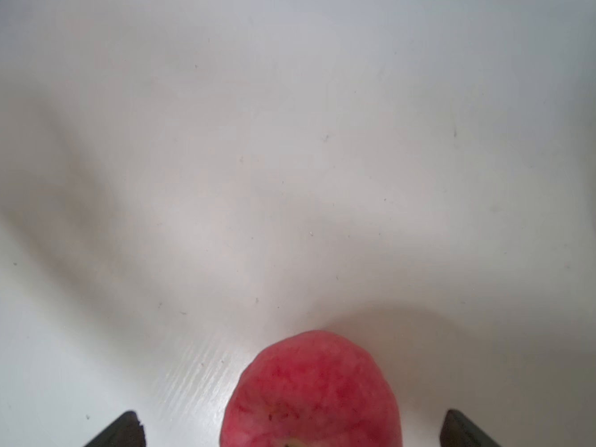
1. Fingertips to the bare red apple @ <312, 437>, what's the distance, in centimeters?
0.8 cm
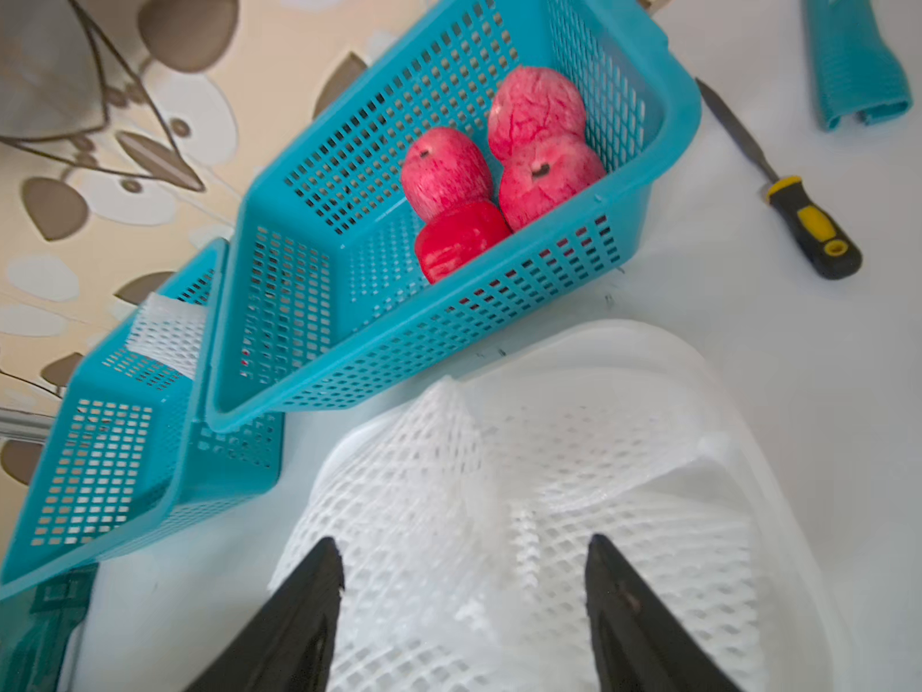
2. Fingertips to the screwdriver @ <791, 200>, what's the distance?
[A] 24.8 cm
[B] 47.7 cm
A
